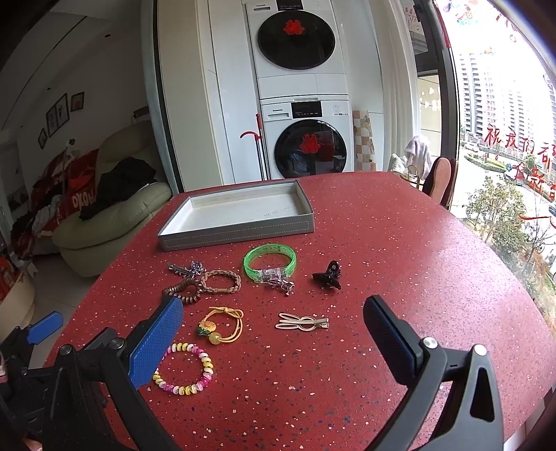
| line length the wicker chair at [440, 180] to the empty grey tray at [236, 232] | 34.7 in |
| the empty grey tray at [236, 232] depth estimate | 14.2 in |
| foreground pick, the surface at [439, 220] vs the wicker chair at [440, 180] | The surface at [439, 220] |
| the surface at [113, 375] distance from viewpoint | 1.7 in |
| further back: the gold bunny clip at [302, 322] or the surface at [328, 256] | The surface at [328, 256] |
